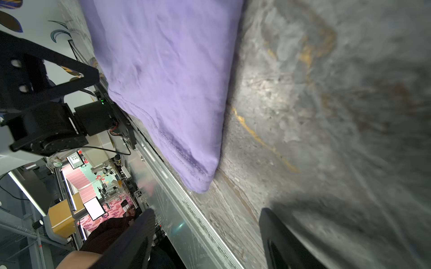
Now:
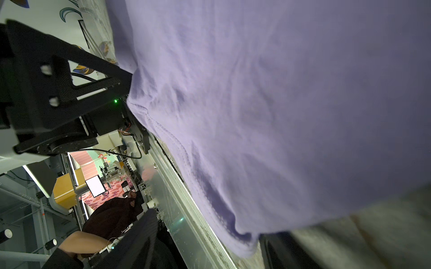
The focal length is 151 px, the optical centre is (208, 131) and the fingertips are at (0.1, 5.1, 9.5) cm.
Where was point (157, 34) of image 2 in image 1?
[118, 25]
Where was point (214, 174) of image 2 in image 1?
[173, 126]
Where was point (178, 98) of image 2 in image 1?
[137, 71]
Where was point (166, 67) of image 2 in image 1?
[128, 50]
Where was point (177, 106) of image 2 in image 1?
[137, 76]
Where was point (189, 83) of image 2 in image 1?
[141, 56]
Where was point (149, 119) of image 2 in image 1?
[125, 103]
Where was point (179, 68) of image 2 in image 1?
[134, 47]
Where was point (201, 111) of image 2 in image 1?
[148, 70]
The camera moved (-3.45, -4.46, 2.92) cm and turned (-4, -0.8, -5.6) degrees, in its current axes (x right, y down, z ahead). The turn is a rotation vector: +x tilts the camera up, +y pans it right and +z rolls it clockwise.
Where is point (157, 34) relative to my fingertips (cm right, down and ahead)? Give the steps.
Same point in image 1: (118, 25)
Lens distortion: small, but non-square pixels can throw off triangulation
Depth ~ 8.2 cm
Right of the camera ~ -2.8 cm
Down from the camera ~ -5.0 cm
From the fingertips = (right, down, depth) - fingertips = (-2.8, -5.0, 8.2) - (0.1, 5.1, 9.5) = (-2.9, -10.1, -1.3) cm
If I closed now, would that point be between the fingertips? no
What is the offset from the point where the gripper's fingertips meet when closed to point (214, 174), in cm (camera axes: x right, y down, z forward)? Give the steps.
Same point in image 1: (173, 126)
Lens distortion: small
With the camera's turn undone = (173, 126) rotated by (4, 0.8, 5.6) degrees = (176, 112)
Disparity in y = 112 - 174 = -62 px
Pixels from centre = 112 - 131 = -19 px
Depth = (focal length * move down - pixels from centre * move ahead) / disparity = (151 * (-4.46) - (-19) * 2.92) / (-62) = (-673.46 - (-55.48)) / (-62) = -617.98 / (-62) = 10.0 cm
Right of the camera = (x - centre x) * depth / focal length = (214 - 208) * 10.0 / 151 = 0.4 cm
Down from the camera = (y - centre y) * depth / focal length = (174 - 131) * 10.0 / 151 = 2.8 cm
From the fingertips = (right, down, depth) - fingertips = (0.4, 2.8, 10.0) - (0.1, 5.1, 9.5) = (0.3, -2.3, 0.5) cm
If I closed now, would that point be between the fingertips? no
